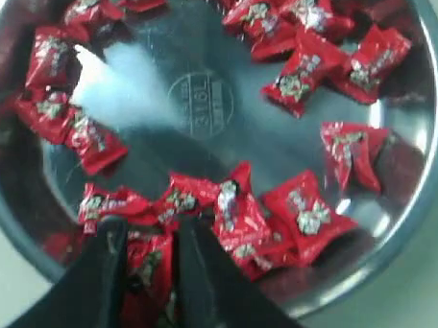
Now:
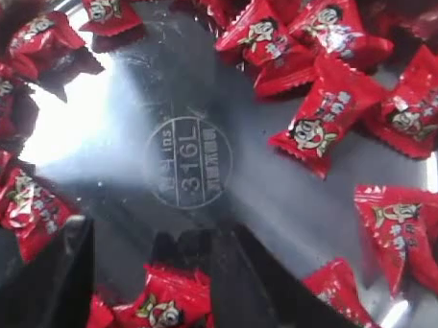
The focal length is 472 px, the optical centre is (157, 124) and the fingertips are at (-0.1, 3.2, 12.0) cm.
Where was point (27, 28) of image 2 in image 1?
[78, 3]
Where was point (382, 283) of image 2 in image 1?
[337, 186]
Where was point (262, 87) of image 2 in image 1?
[257, 52]
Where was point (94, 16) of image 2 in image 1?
out of view
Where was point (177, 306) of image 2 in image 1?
[193, 195]
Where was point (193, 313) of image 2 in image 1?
[205, 201]
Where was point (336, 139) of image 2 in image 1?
[308, 89]
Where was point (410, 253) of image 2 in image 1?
[355, 164]
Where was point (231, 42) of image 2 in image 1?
[234, 18]
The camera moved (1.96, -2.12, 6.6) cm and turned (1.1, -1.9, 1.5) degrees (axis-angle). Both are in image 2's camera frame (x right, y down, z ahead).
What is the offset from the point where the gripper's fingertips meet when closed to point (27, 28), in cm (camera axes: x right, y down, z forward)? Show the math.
Match in image 1: (78, 3)
Lens distortion: small
With the camera's turn undone = (78, 3) rotated by (-1.1, 1.9, -1.5) degrees = (91, 15)
Parallax in x = 91 - 27 = 64 px
Pixels from centre = 91 - 157 = -66 px
Depth = (focal length * move right - pixels from centre * move ahead) / parallax = (472 * 1.96 - (-66) * 6.6) / 64 = (925.12 - (-435.6)) / 64 = 1360.72 / 64 = 21.3 cm
Right of the camera = (x - centre x) * depth / focal length = (27 - 157) * 21.3 / 472 = -5.9 cm
Down from the camera = (y - centre y) * depth / focal length = (28 - 124) * 21.3 / 472 = -4.3 cm
Offset = (right, down, depth) - fingertips = (-5.9, -4.3, 21.3) - (-0.1, 3.2, 12.0) = (-5.8, -7.5, 9.3) cm
Is that point where the fingertips would close? no
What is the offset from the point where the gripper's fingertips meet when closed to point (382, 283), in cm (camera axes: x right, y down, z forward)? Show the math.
Match in image 1: (337, 186)
Lens distortion: small
With the camera's turn undone = (337, 186) rotated by (-1.1, 1.9, -1.5) degrees = (357, 191)
Parallax in y = 191 - 283 = -92 px
Pixels from centre = 191 - 124 = 67 px
Depth = (focal length * move down - pixels from centre * move ahead) / parallax = (472 * (-2.12) - 67 * 6.6) / (-92) = (-1000.64 - 442.2) / (-92) = -1442.84 / (-92) = 15.7 cm
Right of the camera = (x - centre x) * depth / focal length = (382 - 157) * 15.7 / 472 = 7.5 cm
Down from the camera = (y - centre y) * depth / focal length = (283 - 124) * 15.7 / 472 = 5.3 cm
Offset = (right, down, depth) - fingertips = (7.5, 5.3, 15.7) - (-0.1, 3.2, 12.0) = (7.6, 2.1, 3.7) cm
Is that point where the fingertips would close? no
